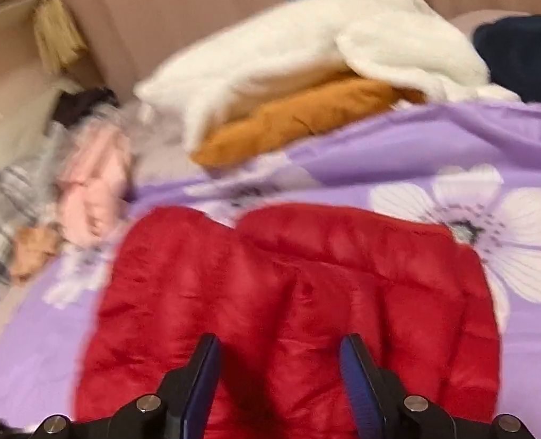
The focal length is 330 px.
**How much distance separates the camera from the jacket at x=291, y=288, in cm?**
15.2 centimetres

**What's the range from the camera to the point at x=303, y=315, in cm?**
14.4 centimetres

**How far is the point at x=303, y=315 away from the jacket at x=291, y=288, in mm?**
15 millimetres

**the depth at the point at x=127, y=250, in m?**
0.194 metres

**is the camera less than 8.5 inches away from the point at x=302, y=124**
Nope

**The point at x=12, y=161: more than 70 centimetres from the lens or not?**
Yep

